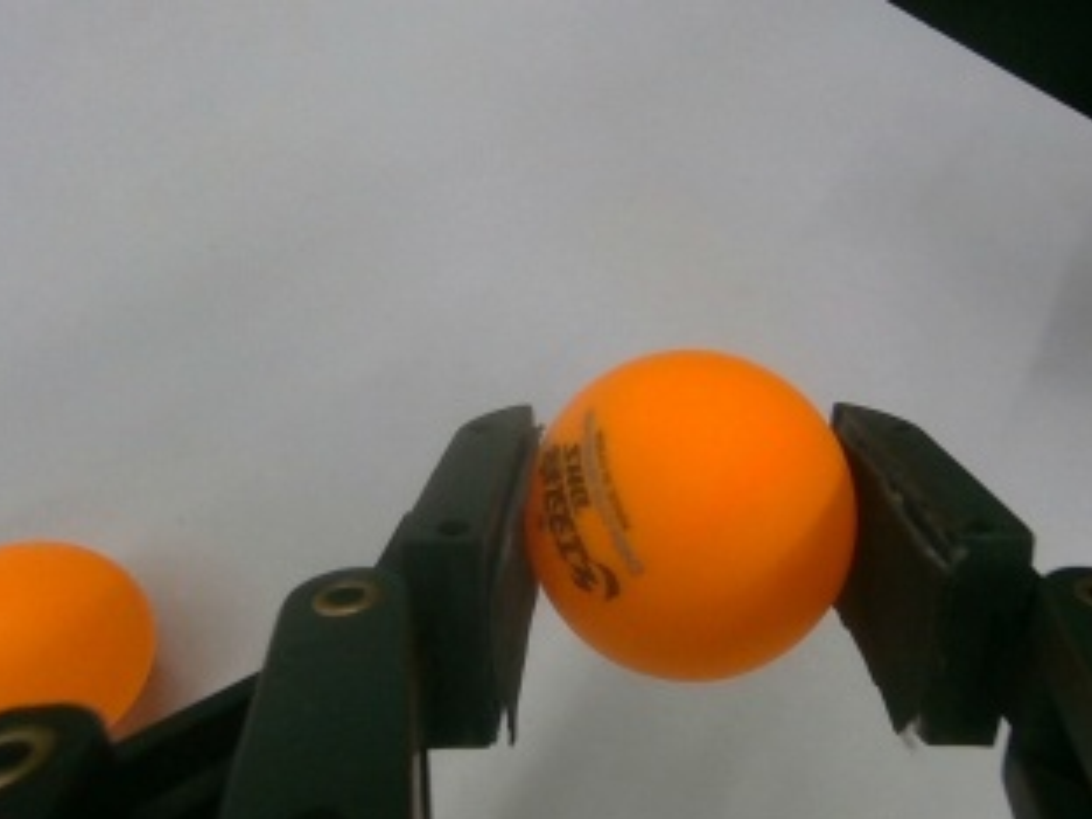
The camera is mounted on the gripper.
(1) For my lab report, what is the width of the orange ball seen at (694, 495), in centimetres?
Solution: 3.4 centimetres.
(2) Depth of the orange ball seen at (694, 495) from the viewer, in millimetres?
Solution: 71 millimetres.
